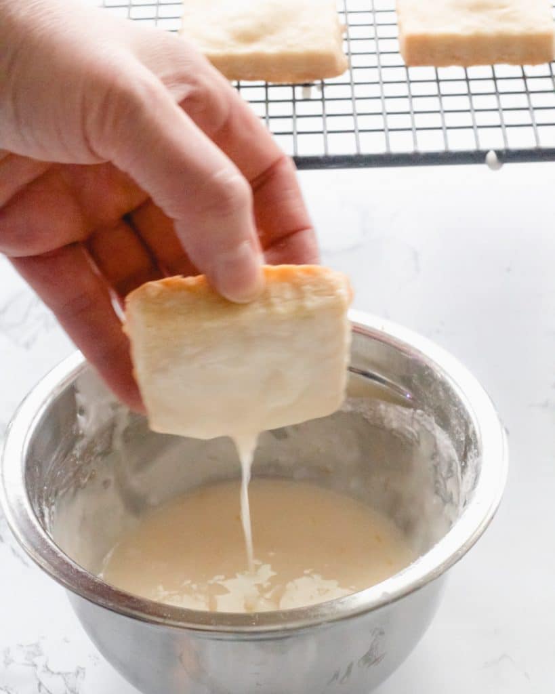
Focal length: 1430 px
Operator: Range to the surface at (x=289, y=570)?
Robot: 48.2 centimetres
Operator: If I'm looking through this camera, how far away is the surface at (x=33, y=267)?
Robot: 48.2 centimetres
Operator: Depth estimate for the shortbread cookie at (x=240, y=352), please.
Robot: 40.9 centimetres
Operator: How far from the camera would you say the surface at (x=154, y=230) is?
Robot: 49.2 centimetres
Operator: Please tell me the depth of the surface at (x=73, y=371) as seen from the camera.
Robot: 46.3 centimetres
